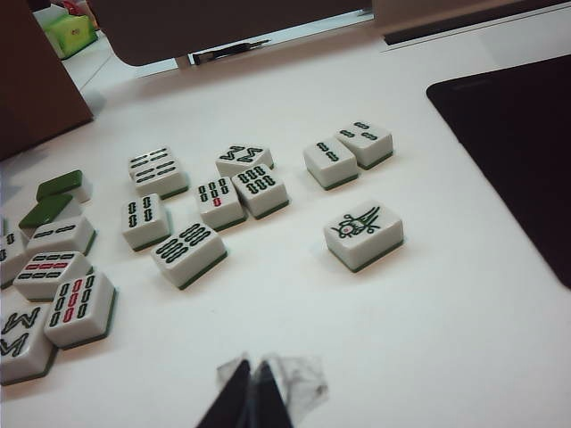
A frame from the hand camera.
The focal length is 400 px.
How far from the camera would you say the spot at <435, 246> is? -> 266 mm.
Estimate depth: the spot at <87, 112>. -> 596 mm.
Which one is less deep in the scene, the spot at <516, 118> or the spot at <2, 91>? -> The spot at <516, 118>.
